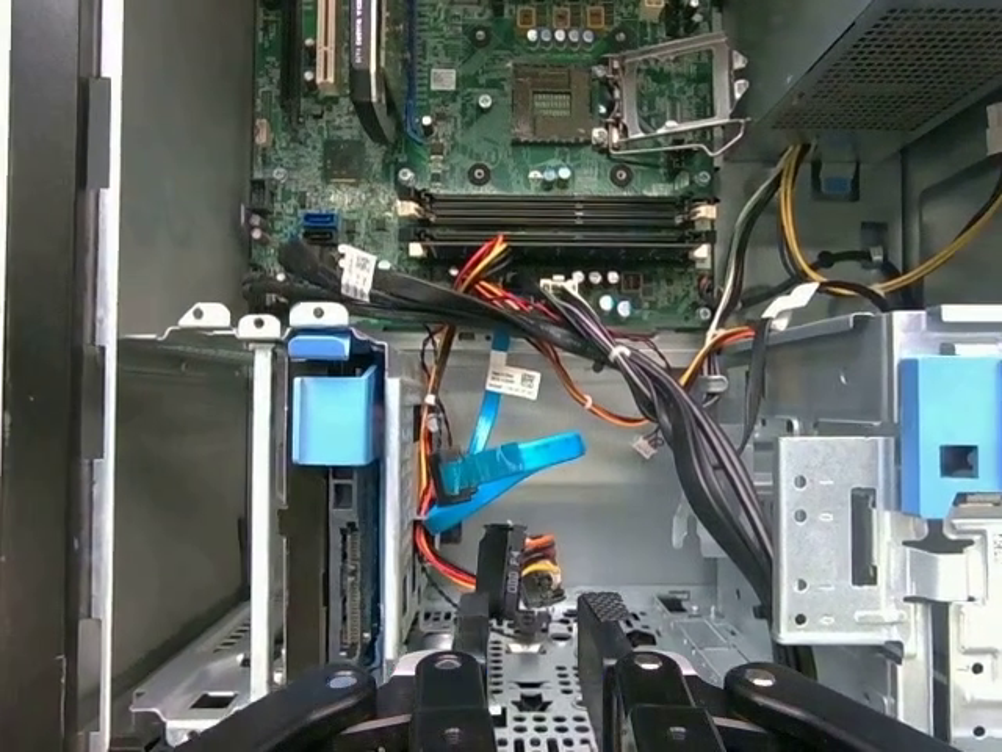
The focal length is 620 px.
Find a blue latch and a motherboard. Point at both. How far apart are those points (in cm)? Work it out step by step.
Blue latch: at (946, 437), depth ≈ 17.2 cm
Motherboard: at (517, 143), depth ≈ 32.8 cm
Offset across the image ≈ 18.2 cm
Depth offset = 32.8 − 17.2 = 15.6 cm
Distance = √(offset across the image² + depth offset²) = √(18.2² + 15.6²) = 24.0 cm
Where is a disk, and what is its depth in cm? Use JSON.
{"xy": [334, 541], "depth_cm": 18.8}
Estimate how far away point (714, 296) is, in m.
0.326
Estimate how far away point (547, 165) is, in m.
0.329
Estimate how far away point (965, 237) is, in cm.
27.9
